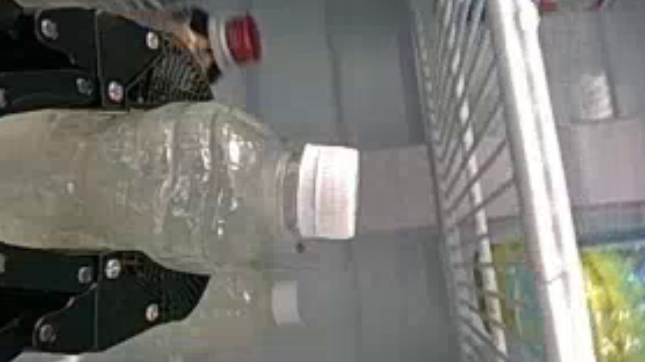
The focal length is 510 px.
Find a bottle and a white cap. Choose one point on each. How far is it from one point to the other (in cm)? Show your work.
Bottle: at (172, 182), depth: about 14.0 cm
White cap: at (330, 161), depth: about 15.3 cm
Gap across the image: about 4.3 cm
Depth gap = 15.3 - 14.0 = 1.3 cm
Distance = sqrt(gap across the image^2 + depth gap^2) = sqrt(4.3^2 + 1.3^2) = 4.5 cm
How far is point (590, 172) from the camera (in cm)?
50.2
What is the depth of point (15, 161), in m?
0.141
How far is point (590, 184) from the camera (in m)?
0.500
